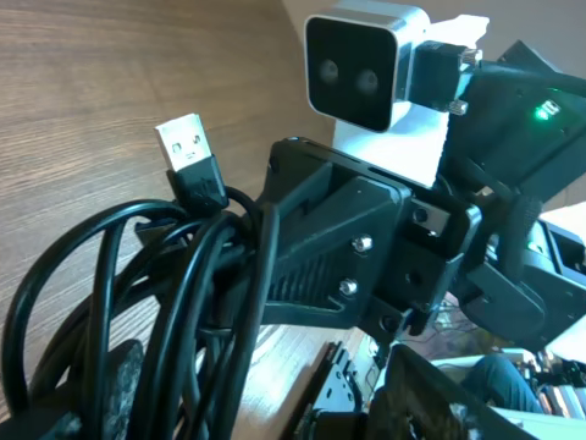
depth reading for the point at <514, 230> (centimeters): 20.3
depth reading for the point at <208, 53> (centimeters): 54.0
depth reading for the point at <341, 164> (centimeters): 16.9
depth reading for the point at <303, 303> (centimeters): 15.3
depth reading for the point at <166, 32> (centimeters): 48.4
